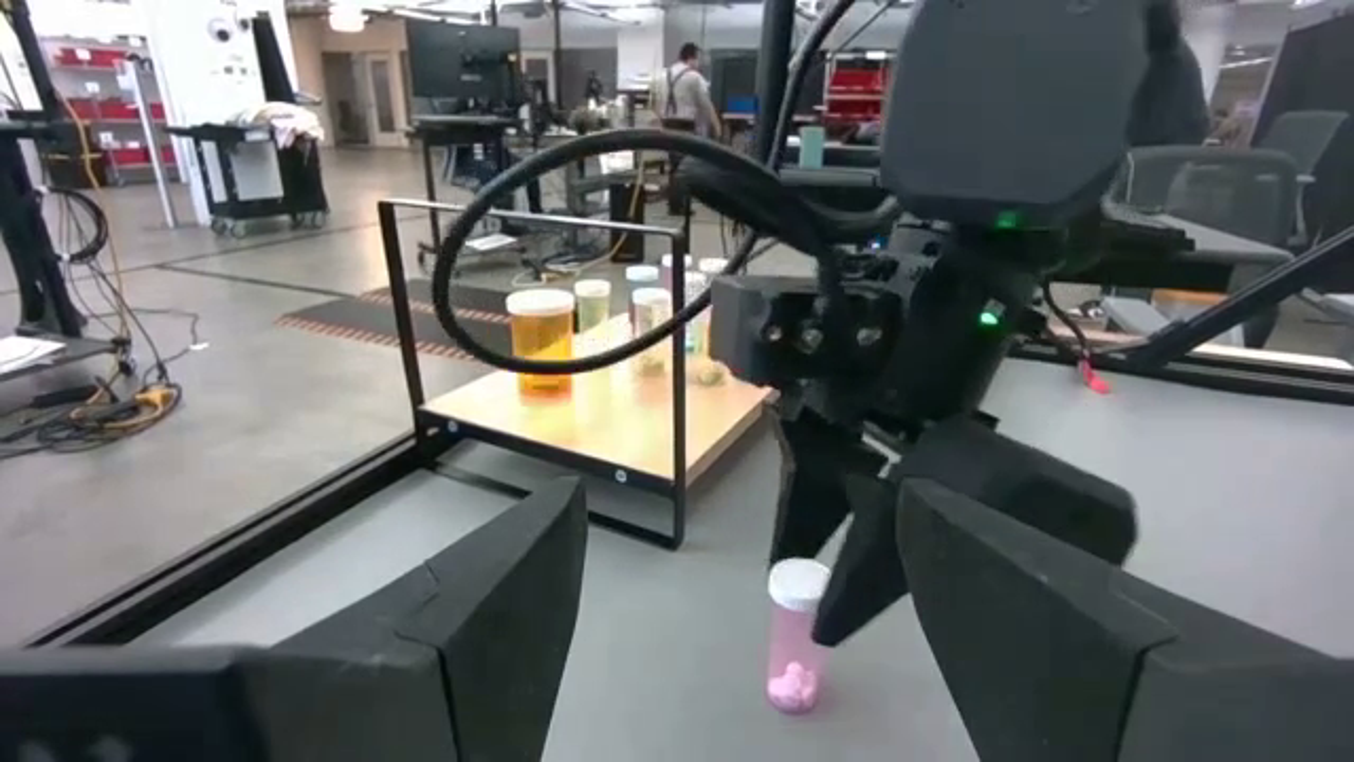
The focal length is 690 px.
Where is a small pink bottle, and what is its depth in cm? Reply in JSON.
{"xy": [794, 633], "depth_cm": 28.2}
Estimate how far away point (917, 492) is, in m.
0.100
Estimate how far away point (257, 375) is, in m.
2.391
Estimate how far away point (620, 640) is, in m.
0.338
